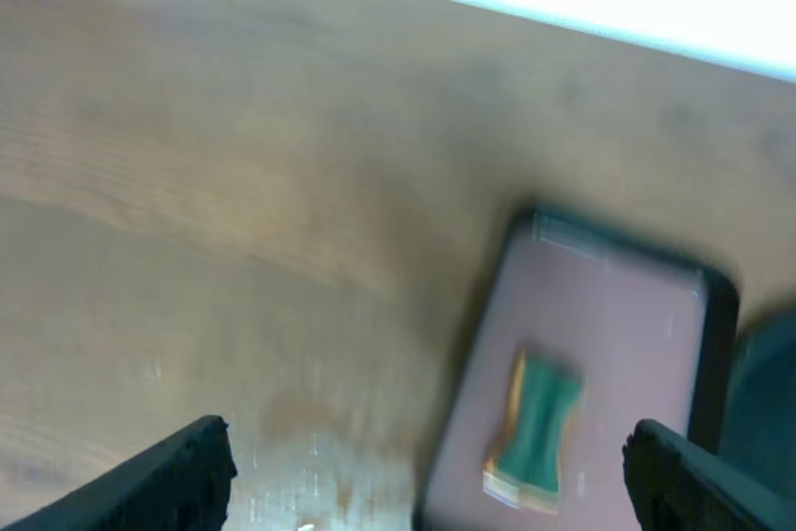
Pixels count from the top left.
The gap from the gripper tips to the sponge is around 286 millimetres.
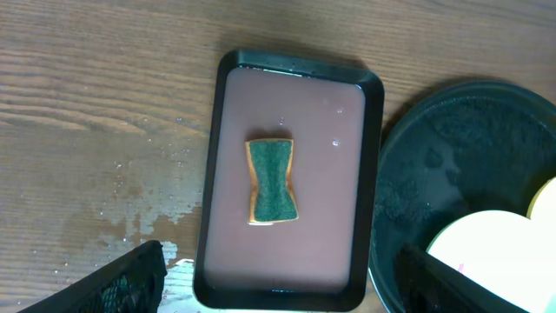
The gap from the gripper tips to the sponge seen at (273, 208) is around 220 millimetres.
